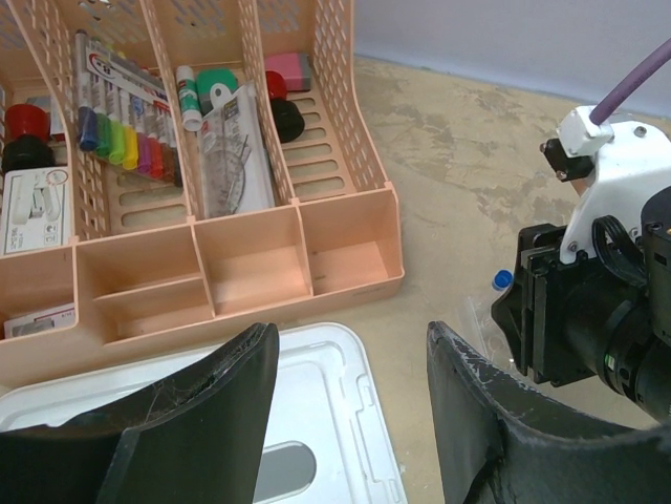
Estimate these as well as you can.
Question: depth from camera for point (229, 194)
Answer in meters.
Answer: 0.434 meters

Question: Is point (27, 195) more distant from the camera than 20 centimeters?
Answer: Yes

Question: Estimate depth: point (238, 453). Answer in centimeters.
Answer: 10.3 centimeters

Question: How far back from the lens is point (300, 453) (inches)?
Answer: 13.5 inches

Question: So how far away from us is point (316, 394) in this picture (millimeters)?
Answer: 365 millimeters

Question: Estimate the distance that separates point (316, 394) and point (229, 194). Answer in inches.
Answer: 7.9 inches

